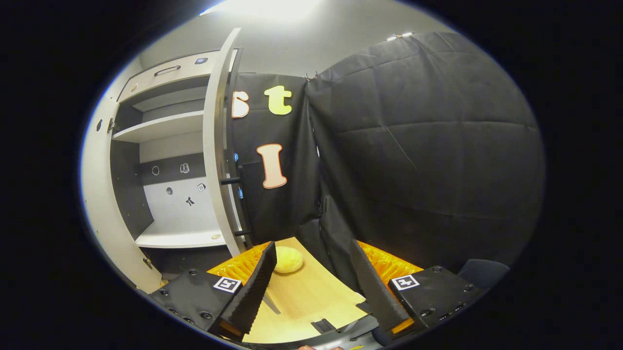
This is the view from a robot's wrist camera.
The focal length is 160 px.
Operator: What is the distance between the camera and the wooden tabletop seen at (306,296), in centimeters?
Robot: 46.1
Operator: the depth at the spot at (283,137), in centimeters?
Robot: 100.6
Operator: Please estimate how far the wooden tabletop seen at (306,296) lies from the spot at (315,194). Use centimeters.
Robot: 75.6
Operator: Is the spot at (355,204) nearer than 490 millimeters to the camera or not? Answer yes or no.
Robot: No
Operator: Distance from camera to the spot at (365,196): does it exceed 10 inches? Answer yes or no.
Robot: Yes
